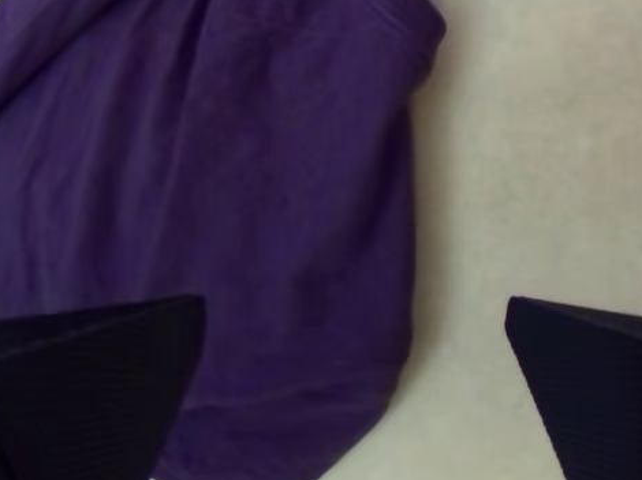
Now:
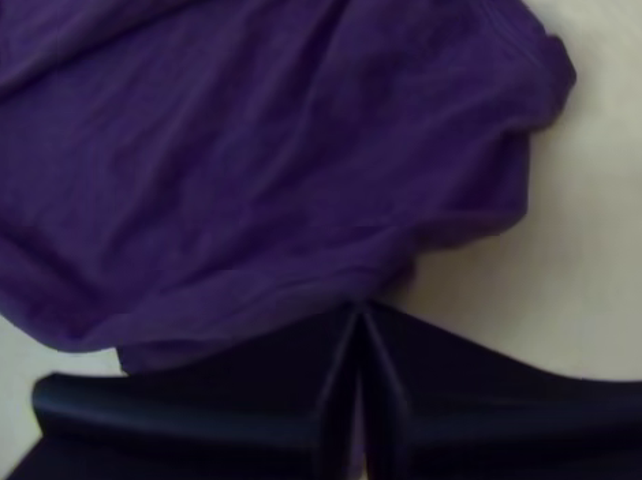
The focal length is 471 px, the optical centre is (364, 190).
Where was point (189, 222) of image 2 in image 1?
[129, 242]
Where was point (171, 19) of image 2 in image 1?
[73, 50]
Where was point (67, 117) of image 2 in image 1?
[11, 168]
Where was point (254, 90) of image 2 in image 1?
[155, 99]
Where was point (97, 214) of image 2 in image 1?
[55, 253]
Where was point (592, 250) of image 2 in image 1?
[523, 183]
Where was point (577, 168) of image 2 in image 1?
[487, 98]
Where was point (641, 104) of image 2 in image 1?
[547, 12]
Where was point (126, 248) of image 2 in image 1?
[85, 279]
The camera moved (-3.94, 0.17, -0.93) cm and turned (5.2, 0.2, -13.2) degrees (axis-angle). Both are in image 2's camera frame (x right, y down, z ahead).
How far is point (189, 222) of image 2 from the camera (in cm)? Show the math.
In image 1: (129, 242)
Lens distortion: too large to triangulate
Depth by eye ≈ 23.3 cm
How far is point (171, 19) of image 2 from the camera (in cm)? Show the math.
In image 1: (73, 50)
Lens distortion: too large to triangulate
Depth by eye ≈ 25.4 cm
